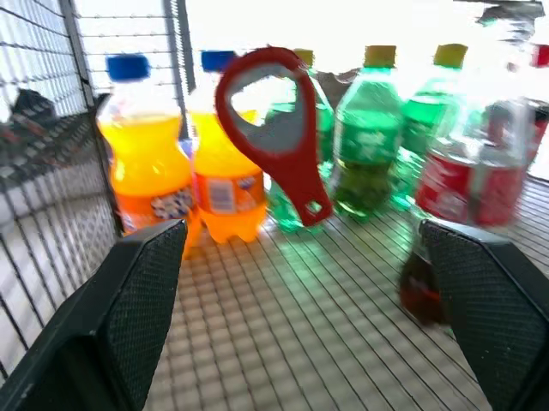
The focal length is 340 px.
What's the camera depth reading for point (516, 255)? Use a full sentence.
The depth of point (516, 255) is 72 millimeters.

need distance point (248, 223) to point (295, 276)
Use a full sentence.
Measured in 3D, the distance from point (248, 223) to point (295, 276) is 67 millimeters.

When you look at this picture and think about how far things are from the camera, which would you say is nearer, point (248, 223) or point (183, 198)? Use a full sentence.
From the camera's viewpoint, the closer of point (248, 223) and point (183, 198) is point (183, 198).

